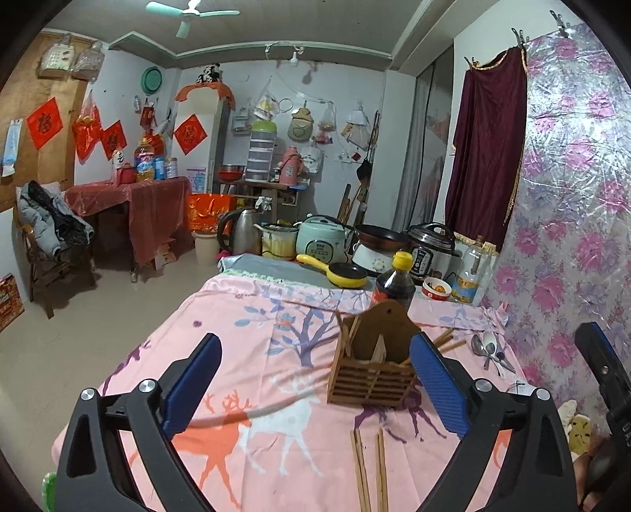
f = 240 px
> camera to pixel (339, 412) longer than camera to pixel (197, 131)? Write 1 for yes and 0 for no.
0
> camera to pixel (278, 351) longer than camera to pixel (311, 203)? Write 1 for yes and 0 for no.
0
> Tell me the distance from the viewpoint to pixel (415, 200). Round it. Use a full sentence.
From the lens, pixel (415, 200) is about 7 feet away.
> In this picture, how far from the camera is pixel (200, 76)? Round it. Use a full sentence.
In camera coordinates, pixel (200, 76) has a depth of 6 feet.
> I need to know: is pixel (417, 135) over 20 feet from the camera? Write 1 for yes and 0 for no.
0
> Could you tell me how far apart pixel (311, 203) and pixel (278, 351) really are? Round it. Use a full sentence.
Measured in 3D, the distance from pixel (311, 203) to pixel (278, 351) is 7 feet.
